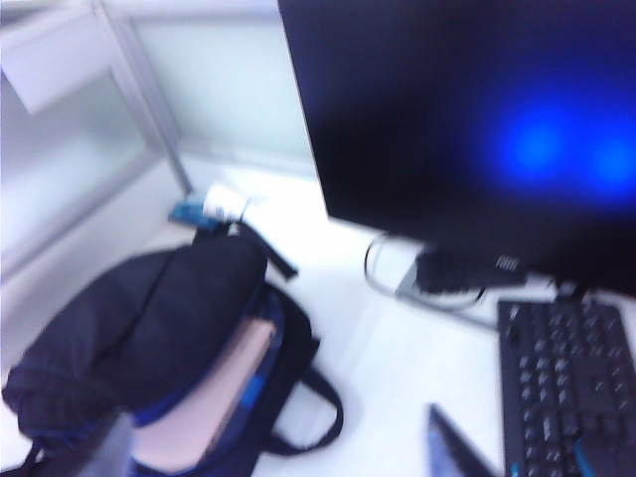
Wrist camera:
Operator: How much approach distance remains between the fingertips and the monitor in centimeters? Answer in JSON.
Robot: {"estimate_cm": 39.4}
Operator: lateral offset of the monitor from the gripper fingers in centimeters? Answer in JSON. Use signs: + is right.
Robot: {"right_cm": 15.1}
